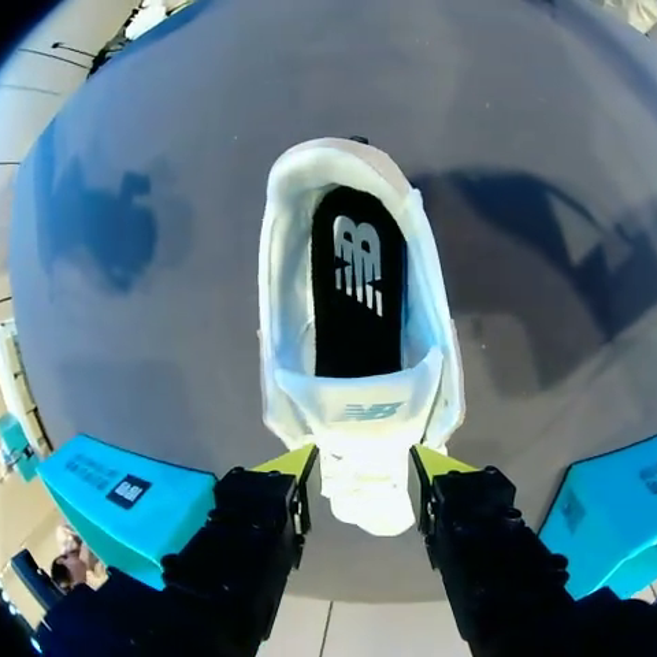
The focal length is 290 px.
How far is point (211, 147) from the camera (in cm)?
18.8
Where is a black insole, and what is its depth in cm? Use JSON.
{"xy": [357, 279], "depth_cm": 16.9}
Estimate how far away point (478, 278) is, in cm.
20.2
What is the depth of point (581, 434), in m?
0.23
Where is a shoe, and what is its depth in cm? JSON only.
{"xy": [357, 334], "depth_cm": 17.8}
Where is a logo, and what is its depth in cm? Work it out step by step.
Location: (357, 242)
Edge pixels: (336, 267), (380, 265)
Size in the image = sqrt((380 - 336)^2 + (267 - 265)^2) = 44 px
True size: about 2.6 cm
Distance from the camera = focal length * true size / size in the image = 290 * 2.6 / 44 = 17.1 cm
